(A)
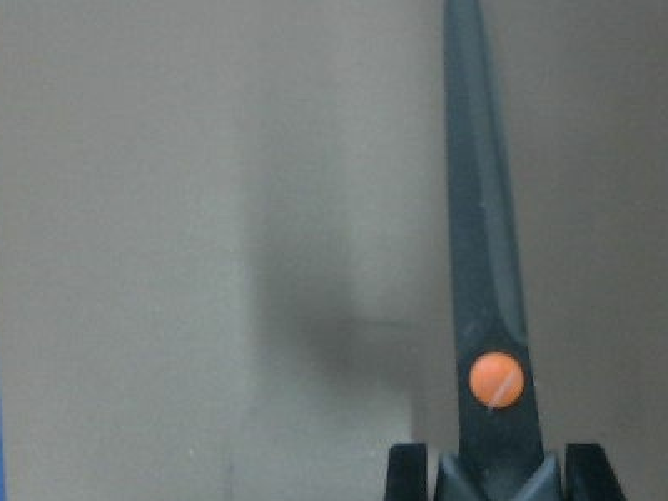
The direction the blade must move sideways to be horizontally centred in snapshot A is left.
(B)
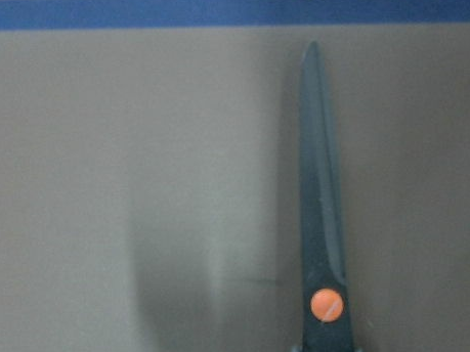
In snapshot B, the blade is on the right.
